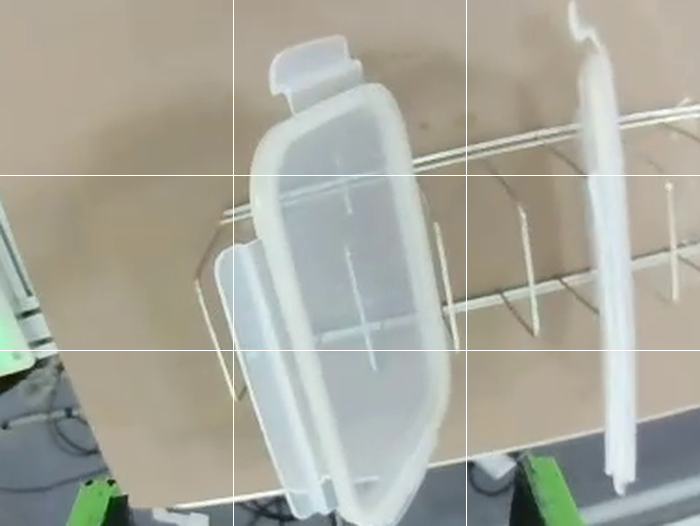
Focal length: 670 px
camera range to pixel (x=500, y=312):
41.0 cm
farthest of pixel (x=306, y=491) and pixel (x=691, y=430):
pixel (x=691, y=430)
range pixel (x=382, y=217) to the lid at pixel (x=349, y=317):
6.5 cm
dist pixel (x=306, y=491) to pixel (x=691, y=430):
157.0 cm
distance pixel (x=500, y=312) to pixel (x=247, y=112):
19.3 cm
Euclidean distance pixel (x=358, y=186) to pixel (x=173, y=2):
15.7 cm
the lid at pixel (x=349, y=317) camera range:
29.0 cm
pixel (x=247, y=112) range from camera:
37.3 cm
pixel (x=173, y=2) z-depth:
35.2 cm
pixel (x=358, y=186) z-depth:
30.8 cm
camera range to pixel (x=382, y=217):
33.3 cm
